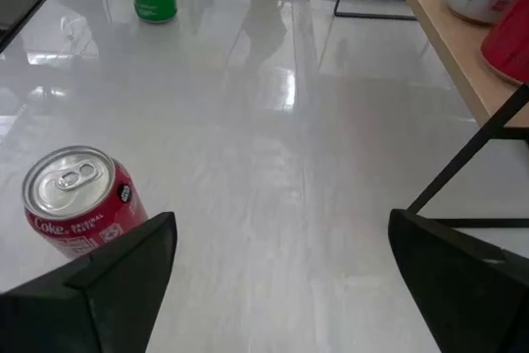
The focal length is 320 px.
1. For alignment with the red Coca-Cola can at <83, 207>, what lateral step should the arm take (inches)? A rough figure will do.
4 left
2. What's the approach-axis offset to the red Coca-Cola can at <83, 207> from the fingertips (inches)? A rough figure will do.
3
